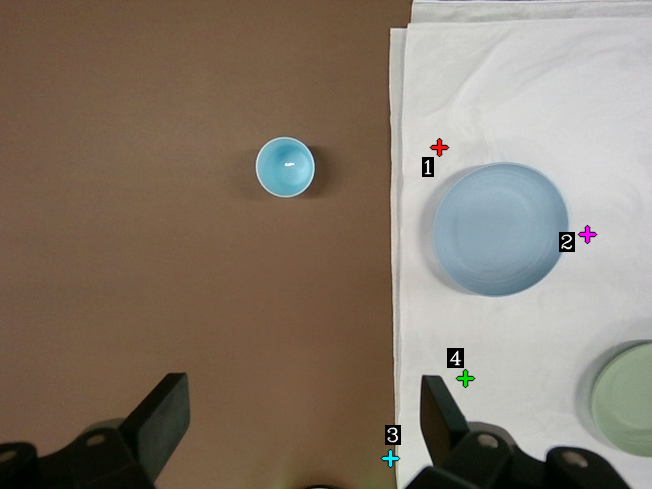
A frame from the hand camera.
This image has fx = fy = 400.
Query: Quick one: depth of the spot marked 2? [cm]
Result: 58.7 cm
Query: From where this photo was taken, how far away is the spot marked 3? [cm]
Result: 65.5 cm
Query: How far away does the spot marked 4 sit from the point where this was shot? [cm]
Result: 62.6 cm
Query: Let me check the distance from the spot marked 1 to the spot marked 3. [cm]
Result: 50.8 cm
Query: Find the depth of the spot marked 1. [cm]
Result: 57.2 cm
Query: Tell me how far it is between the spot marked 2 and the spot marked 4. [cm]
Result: 28.7 cm
